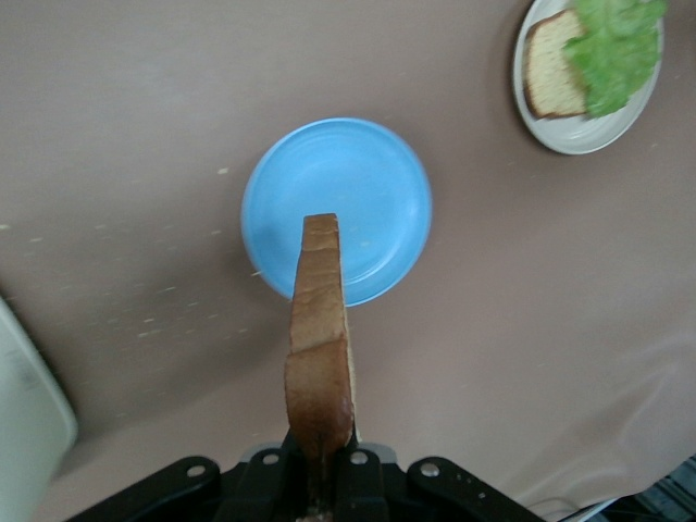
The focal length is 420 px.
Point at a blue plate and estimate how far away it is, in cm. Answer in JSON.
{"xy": [346, 168], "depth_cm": 44.4}
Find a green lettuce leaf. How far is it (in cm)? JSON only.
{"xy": [614, 57], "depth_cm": 47.1}
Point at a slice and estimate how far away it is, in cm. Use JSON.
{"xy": [555, 92], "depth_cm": 47.5}
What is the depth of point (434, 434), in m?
0.604
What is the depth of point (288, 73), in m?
0.406
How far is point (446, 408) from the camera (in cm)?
59.6
